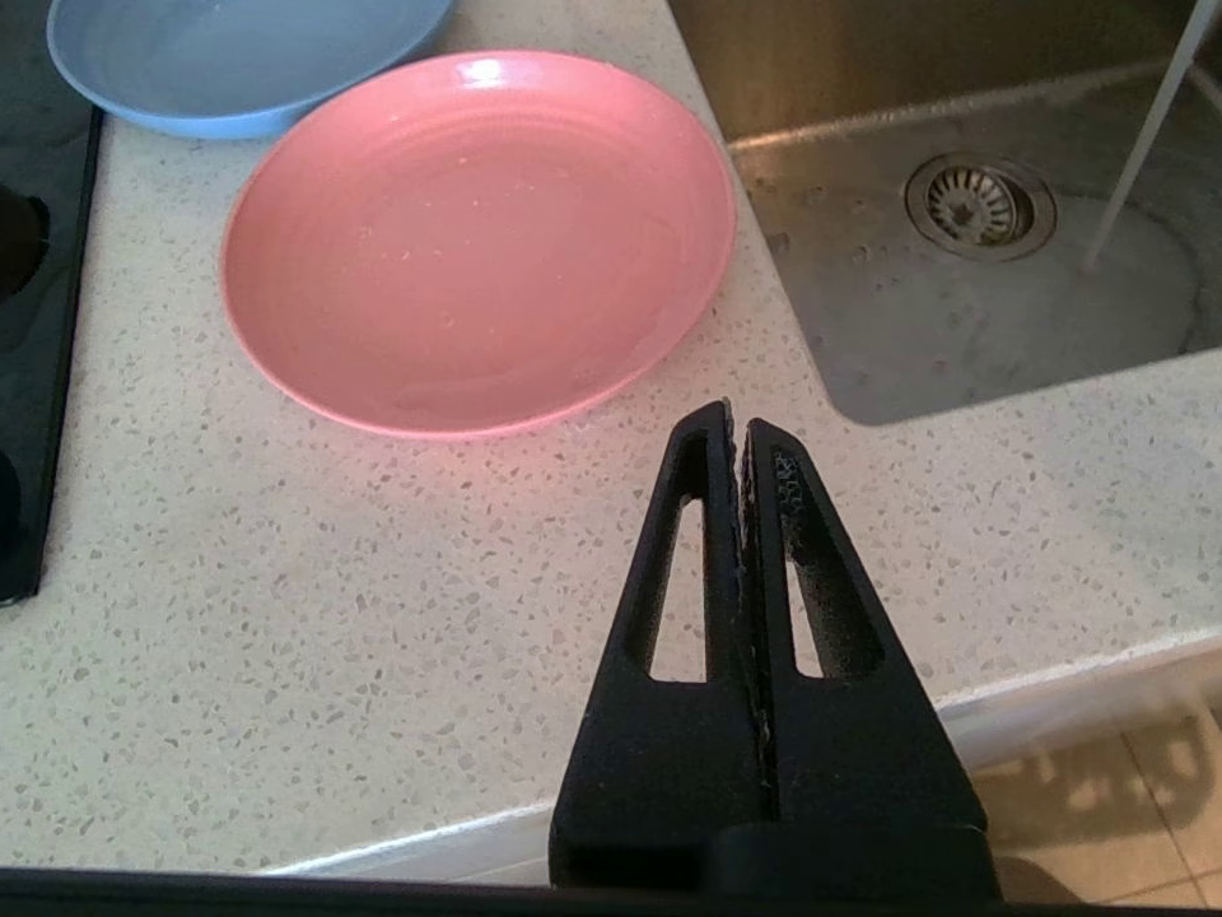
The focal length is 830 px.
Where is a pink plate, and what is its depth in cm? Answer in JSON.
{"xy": [485, 218], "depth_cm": 37.2}
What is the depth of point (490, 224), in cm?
37.1
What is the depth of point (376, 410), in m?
0.309
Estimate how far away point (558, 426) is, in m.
0.315
